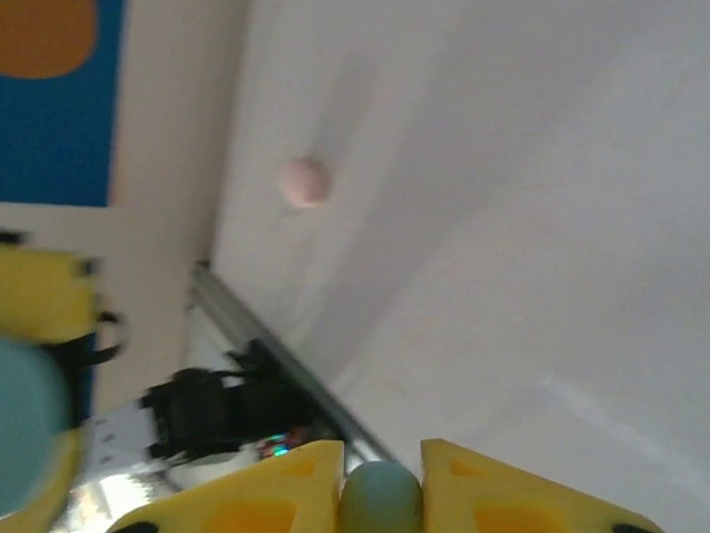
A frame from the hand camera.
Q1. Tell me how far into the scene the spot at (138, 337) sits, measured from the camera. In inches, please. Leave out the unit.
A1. 31.7

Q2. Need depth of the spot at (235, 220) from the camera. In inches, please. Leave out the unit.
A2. 27.4

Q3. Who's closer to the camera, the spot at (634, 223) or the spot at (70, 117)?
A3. spot at (634, 223)

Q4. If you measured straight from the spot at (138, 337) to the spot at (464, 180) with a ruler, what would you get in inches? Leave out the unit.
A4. 23.8

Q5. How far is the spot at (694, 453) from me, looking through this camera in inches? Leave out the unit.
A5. 10.6

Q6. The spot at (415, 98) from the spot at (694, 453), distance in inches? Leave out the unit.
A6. 12.3

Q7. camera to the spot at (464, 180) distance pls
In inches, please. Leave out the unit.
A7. 15.4

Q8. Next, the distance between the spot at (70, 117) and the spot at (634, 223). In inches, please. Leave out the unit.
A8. 24.7

